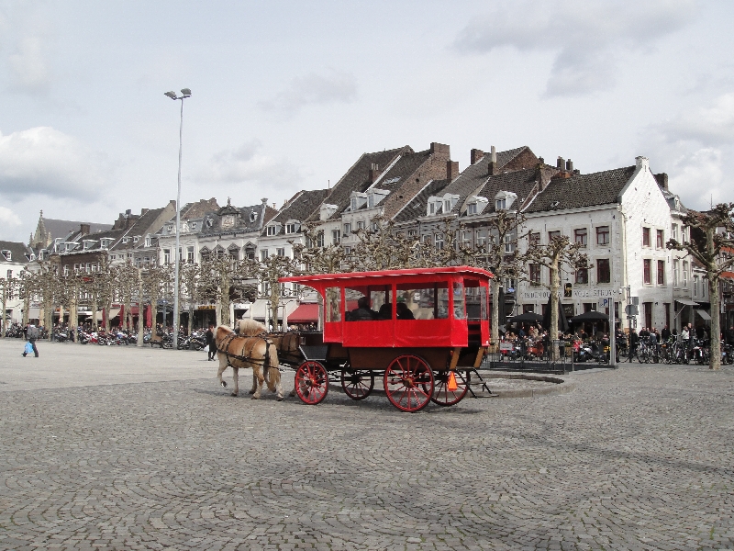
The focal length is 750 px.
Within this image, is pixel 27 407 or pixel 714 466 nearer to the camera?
pixel 714 466

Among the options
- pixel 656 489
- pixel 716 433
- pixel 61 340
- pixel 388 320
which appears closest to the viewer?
pixel 656 489

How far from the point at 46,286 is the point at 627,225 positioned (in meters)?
54.3

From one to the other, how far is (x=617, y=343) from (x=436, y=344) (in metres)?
25.0

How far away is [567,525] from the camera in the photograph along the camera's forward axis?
6.50 meters

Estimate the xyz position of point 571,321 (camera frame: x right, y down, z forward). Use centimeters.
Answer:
(1331, 302, 4881)

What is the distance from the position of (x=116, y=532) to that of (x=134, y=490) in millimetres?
1473

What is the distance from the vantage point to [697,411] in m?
14.5

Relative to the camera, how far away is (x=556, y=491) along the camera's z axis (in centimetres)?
776

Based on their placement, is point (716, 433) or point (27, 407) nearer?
point (716, 433)

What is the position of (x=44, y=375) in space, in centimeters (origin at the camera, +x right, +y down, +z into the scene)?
(-1000, 309, 2322)

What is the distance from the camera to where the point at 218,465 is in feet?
29.2

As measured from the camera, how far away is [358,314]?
1470cm

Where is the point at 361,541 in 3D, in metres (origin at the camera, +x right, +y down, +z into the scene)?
(-0.04, 2.13, 6.00)

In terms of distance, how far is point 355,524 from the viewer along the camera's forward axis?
6.47 meters

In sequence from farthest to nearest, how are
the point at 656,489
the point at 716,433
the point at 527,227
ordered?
the point at 527,227
the point at 716,433
the point at 656,489

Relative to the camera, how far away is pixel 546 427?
1227 cm

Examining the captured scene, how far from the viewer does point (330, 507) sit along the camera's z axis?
7.02 m

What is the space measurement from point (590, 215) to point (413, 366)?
39023 millimetres

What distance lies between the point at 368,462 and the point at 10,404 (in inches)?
357

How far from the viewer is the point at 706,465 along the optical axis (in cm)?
918

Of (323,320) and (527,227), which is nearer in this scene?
(323,320)

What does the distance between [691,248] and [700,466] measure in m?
23.7
